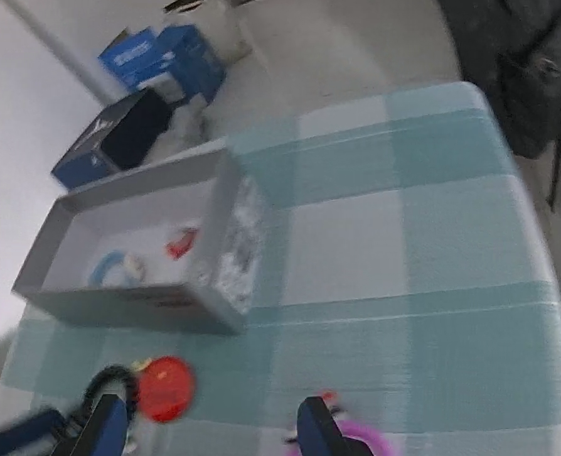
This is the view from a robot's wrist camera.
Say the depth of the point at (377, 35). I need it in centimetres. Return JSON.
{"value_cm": 128.5}
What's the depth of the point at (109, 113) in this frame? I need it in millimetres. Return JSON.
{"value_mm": 1132}
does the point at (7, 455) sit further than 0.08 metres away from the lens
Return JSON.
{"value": true}
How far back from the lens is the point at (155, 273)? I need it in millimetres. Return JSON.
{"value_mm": 278}
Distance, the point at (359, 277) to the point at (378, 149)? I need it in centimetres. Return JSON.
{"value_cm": 10.4}
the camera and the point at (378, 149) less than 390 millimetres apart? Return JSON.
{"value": true}
